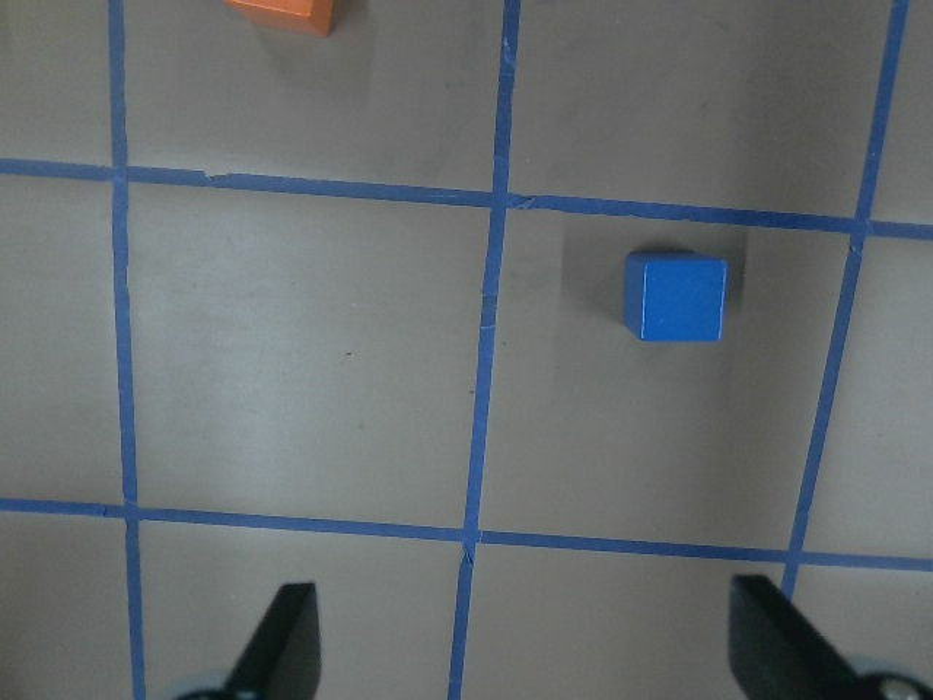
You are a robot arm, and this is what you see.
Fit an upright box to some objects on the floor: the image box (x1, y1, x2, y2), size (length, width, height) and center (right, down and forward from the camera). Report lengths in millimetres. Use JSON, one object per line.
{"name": "blue cube", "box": [624, 252, 727, 341], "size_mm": [53, 52, 51], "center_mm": [127, -36, 428]}

